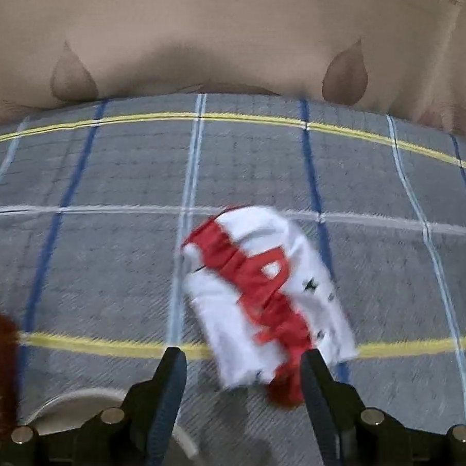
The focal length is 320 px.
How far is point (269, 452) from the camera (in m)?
0.154
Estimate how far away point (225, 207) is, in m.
0.237
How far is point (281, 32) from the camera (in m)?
0.234
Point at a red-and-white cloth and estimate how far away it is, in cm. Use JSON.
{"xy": [262, 295], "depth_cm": 17.9}
